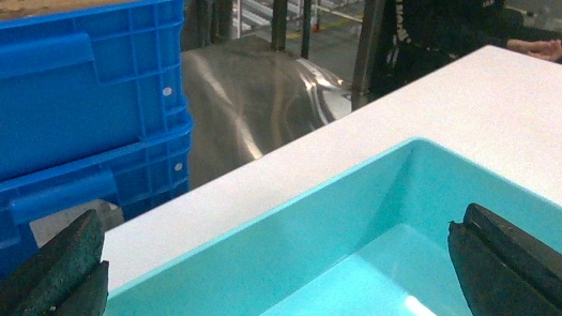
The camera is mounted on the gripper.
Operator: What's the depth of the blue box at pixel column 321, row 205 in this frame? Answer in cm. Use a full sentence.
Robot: Along the camera's viewing axis, the blue box at pixel column 321, row 205 is 33.9 cm out.
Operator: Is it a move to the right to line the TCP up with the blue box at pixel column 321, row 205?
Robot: Yes
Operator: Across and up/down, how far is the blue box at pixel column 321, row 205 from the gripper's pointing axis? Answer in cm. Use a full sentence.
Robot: To center the blue box at pixel column 321, row 205 on the tool axis, the gripper moves 5.3 cm to the right and 16.1 cm down.
